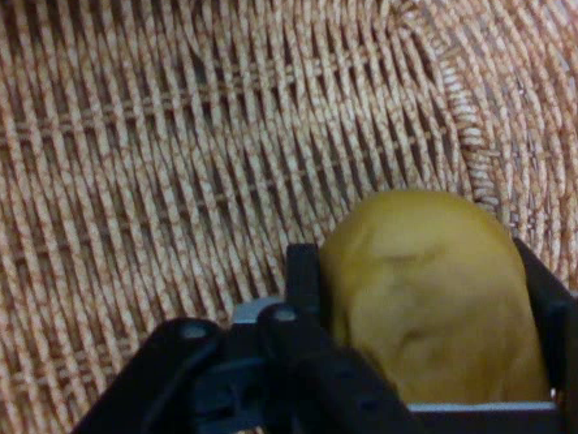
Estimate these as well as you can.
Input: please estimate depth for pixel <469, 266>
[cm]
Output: 15.9
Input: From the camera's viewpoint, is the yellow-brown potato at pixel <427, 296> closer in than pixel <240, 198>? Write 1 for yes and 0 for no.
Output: 1
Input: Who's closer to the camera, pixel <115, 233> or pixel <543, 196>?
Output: pixel <115, 233>
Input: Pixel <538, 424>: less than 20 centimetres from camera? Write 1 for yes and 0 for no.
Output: 1
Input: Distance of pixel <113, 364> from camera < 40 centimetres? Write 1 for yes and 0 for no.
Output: 1
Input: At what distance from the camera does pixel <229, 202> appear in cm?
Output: 20.5
